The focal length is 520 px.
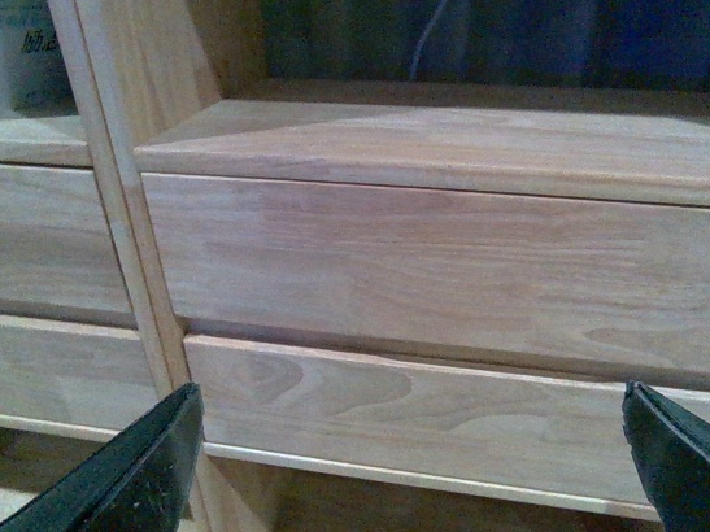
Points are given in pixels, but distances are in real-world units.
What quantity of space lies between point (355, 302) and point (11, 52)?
1.263ft

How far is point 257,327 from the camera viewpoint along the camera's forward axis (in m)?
0.457

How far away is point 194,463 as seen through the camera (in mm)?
97

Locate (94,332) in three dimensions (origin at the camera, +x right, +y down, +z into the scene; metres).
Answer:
(-0.251, 0.065, 0.500)

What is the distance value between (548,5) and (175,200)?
520 mm

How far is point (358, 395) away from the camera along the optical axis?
46.5 cm

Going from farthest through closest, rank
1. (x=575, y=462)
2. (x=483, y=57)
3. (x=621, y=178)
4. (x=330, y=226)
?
(x=483, y=57) > (x=575, y=462) > (x=330, y=226) > (x=621, y=178)

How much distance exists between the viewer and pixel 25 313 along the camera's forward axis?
20.12 inches

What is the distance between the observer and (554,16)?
64.1cm

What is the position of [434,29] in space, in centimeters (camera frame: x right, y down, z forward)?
(10.2, -30.6, 67.4)

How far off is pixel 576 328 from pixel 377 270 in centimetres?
15.7

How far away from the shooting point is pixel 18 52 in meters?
0.482

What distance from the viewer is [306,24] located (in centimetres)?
70.0

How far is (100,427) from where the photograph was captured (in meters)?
0.573

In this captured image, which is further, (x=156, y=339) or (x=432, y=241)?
(x=156, y=339)

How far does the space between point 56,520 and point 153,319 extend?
0.427 m

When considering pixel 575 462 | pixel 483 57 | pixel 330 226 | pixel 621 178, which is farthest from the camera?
pixel 483 57

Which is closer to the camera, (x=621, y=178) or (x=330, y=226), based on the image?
(x=621, y=178)

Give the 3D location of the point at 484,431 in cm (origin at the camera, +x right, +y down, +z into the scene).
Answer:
(11.7, 15.0, 45.7)

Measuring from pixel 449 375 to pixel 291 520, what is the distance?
0.595m

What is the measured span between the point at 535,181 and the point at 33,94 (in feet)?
1.541

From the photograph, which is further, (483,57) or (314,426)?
(483,57)

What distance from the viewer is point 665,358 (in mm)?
381
